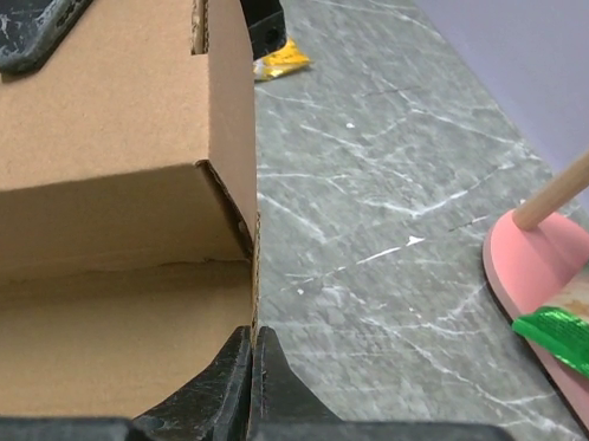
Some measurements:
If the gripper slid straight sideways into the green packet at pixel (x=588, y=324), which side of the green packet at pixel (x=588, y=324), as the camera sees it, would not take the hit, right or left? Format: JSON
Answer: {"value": "right"}
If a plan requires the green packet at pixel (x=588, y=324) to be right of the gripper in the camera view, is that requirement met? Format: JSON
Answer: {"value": "yes"}
